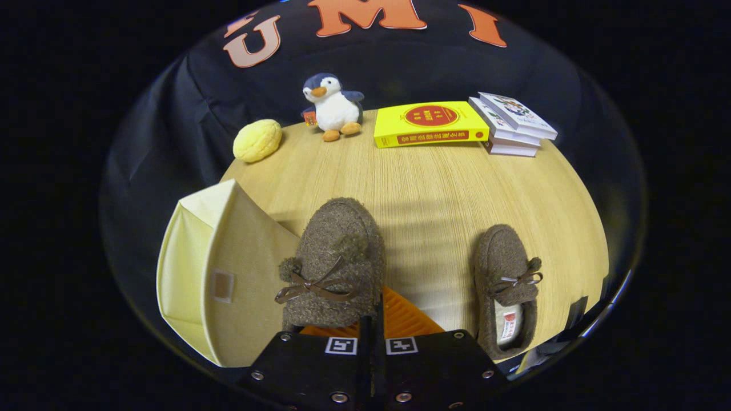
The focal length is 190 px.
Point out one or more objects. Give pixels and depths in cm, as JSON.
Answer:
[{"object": "bench", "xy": [434, 188], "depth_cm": 32.9}, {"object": "slipper", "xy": [334, 260], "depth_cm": 11.6}, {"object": "yellow book", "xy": [429, 123], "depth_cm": 36.3}, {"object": "yellow bun", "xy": [257, 140], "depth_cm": 42.9}, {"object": "box", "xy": [222, 269], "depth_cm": 13.4}]

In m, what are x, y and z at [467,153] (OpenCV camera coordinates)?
(0.217, -0.153, 0.363)

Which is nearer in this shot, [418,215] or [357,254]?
[357,254]

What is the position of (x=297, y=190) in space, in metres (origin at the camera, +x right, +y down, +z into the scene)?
(-0.162, -0.057, 0.389)

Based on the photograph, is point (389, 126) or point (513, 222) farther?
point (389, 126)

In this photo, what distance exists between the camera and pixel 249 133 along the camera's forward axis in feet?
1.353

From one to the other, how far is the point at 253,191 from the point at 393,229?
38.0 centimetres

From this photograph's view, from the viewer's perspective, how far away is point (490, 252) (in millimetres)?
196

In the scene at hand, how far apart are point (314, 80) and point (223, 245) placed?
1.513 feet

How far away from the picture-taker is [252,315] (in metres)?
0.151

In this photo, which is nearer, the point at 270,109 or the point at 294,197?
the point at 294,197

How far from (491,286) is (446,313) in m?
0.086

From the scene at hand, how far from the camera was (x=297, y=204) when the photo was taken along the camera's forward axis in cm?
36.5

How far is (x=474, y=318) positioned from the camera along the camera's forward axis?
0.634 ft

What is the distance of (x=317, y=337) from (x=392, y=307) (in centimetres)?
5.7

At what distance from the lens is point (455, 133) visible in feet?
1.114

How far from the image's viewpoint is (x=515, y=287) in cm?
14.5

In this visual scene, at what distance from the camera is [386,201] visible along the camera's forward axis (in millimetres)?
332
